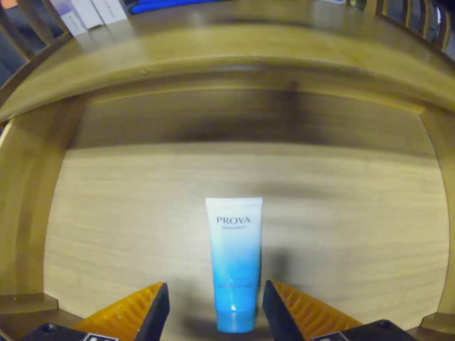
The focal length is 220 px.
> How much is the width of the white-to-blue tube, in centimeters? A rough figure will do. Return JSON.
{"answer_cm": 4}
